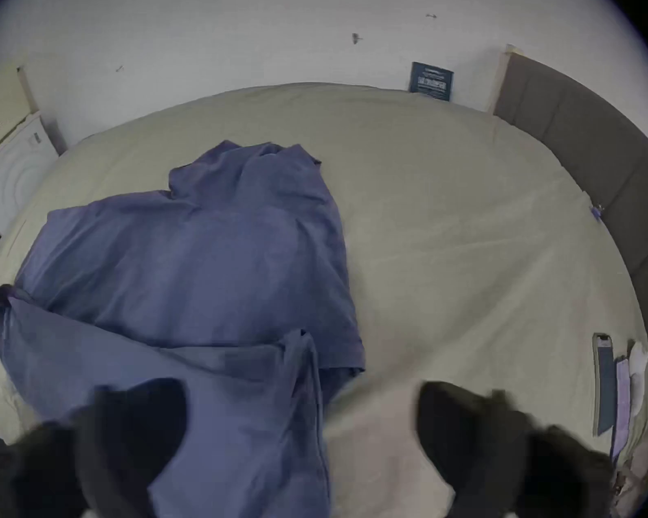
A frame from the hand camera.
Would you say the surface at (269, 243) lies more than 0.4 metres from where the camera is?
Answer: nope
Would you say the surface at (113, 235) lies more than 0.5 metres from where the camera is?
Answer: nope
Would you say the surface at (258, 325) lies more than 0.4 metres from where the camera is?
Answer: nope
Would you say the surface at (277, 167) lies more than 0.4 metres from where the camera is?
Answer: nope
